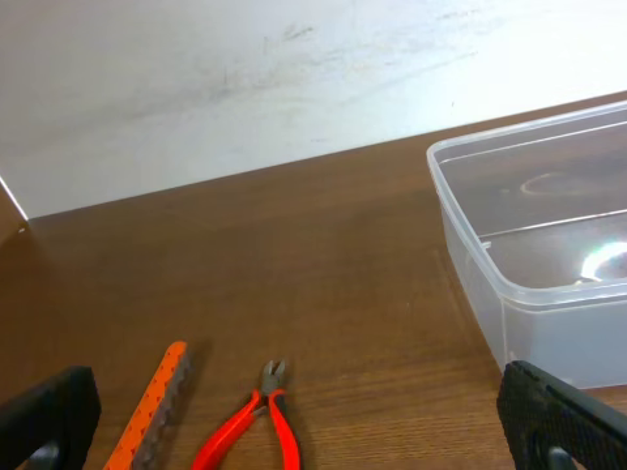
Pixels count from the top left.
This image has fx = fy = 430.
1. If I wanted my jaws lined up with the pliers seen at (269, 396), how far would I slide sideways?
Maybe 2.3 cm left.
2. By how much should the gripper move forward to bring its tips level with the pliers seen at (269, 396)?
Approximately 15.0 cm.
